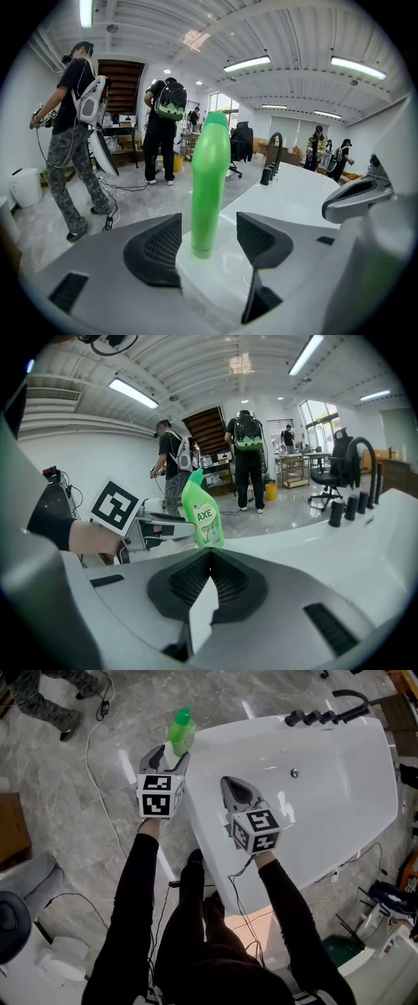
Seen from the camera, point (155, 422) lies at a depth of 251 centimeters.
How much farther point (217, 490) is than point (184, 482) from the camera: 169 centimeters.
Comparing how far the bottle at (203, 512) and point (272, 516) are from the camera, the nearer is the bottle at (203, 512).
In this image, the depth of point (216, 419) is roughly 291 centimeters.
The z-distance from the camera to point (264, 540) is 27 centimeters.
